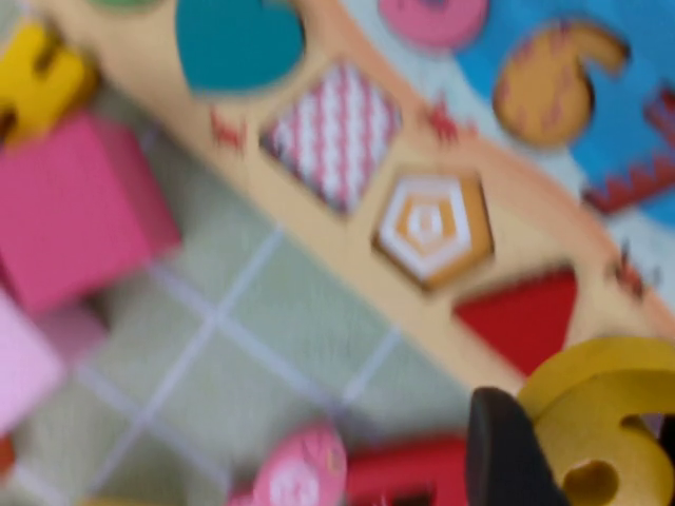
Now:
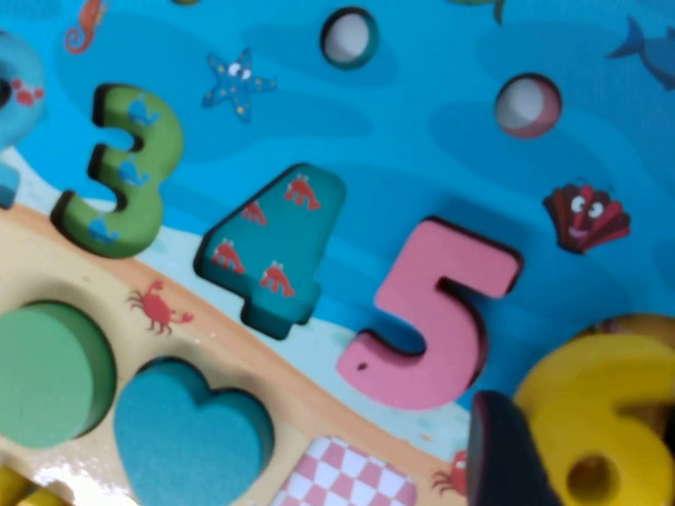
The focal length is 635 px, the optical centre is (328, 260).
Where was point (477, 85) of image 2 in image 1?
out of view
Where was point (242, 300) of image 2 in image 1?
out of view
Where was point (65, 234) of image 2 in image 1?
out of view
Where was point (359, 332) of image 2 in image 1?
out of view
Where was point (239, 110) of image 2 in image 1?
out of view
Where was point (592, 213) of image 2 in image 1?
out of view
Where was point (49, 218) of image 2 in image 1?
out of view
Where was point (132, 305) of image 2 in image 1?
out of view
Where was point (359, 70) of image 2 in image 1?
out of view
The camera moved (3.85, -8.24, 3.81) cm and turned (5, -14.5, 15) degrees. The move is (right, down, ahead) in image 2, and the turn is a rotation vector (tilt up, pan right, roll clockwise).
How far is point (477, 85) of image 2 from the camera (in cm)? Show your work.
In image 1: out of view, so can't triangulate
Depth by eye ≈ 12.9 cm
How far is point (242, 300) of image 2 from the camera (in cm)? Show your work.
In image 1: out of view, so can't triangulate
Depth by eye ≈ 14.6 cm
